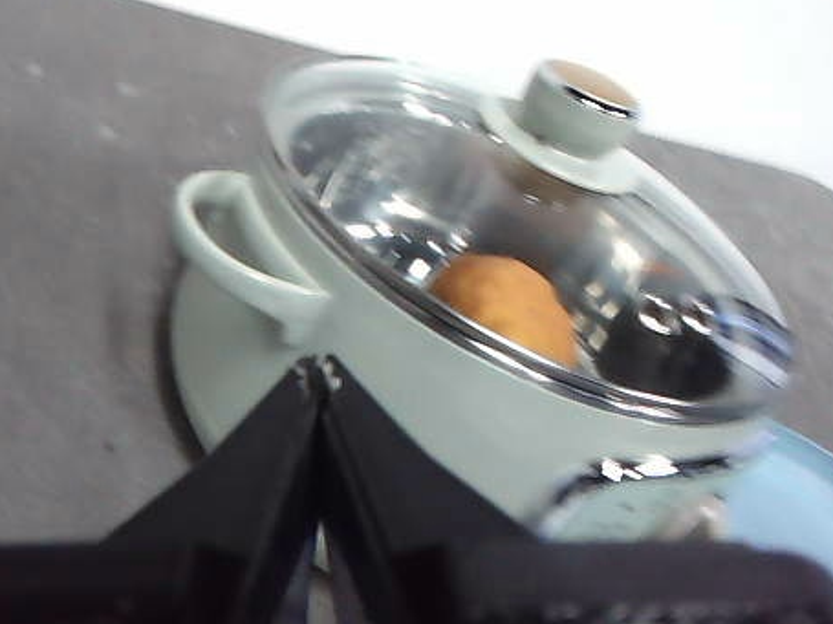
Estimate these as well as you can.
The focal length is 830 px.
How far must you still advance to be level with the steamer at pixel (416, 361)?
roughly 11.0cm
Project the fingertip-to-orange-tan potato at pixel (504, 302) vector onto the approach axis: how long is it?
roughly 19.2cm
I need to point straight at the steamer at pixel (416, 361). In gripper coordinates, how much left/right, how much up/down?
3.1cm right, 6.1cm down
